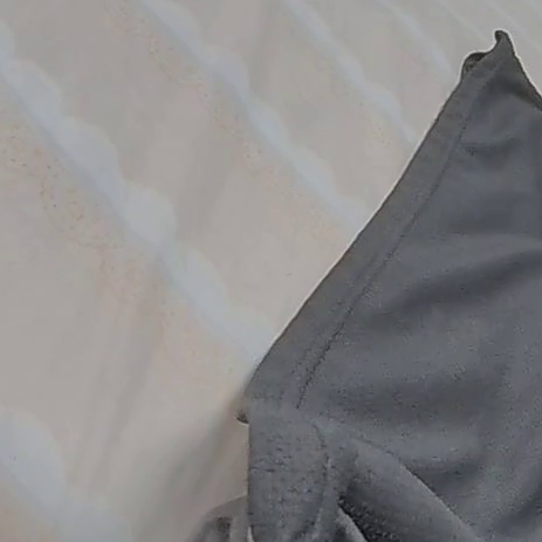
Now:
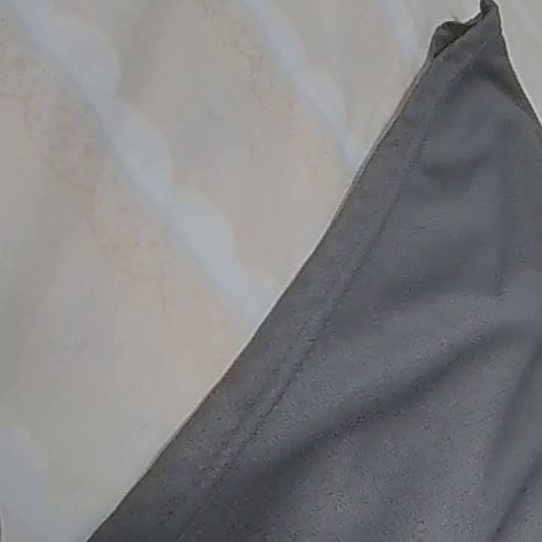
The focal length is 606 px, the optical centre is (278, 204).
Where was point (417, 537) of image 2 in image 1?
[499, 390]
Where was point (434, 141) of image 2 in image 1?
[472, 130]
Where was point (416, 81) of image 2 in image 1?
[453, 91]
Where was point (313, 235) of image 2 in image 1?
[389, 181]
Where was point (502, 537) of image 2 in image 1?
out of view
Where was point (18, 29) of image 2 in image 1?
[186, 51]
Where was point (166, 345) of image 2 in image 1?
[298, 231]
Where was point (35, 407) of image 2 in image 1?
[220, 253]
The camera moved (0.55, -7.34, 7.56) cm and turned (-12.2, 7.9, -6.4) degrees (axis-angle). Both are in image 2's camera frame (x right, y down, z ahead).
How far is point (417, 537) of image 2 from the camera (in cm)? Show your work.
In image 1: (499, 390)
Lens distortion: too large to triangulate
Depth by eye ≈ 17.2 cm
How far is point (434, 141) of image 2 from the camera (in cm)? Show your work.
In image 1: (472, 130)
Lens distortion: too large to triangulate
Depth by eye ≈ 24.4 cm
